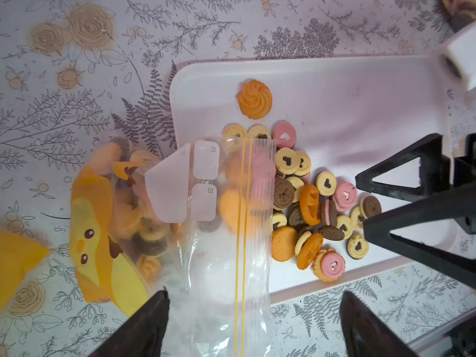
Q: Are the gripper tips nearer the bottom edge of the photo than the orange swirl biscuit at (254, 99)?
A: yes
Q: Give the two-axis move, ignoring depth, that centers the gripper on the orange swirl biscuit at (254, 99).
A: 0.002 m to the left, then 0.067 m up
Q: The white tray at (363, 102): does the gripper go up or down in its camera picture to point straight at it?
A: up
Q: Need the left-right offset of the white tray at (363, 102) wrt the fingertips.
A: 0.146 m to the right
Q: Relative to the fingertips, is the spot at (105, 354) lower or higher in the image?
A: lower
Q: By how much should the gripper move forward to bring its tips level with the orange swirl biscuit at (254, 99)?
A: 0.183 m
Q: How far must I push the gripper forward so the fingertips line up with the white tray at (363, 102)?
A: 0.227 m
